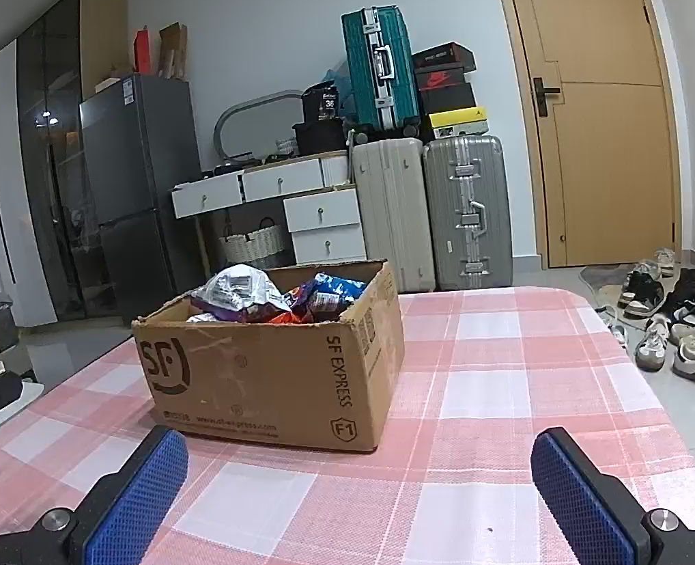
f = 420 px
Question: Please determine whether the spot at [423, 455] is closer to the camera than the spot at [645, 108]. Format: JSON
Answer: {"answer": true}

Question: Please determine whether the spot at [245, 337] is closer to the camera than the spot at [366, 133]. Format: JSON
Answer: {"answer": true}

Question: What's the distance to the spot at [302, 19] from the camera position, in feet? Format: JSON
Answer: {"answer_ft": 8.1}

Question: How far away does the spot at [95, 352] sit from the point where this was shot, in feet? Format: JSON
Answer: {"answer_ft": 7.9}

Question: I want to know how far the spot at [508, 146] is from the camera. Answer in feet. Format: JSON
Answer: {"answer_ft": 8.0}

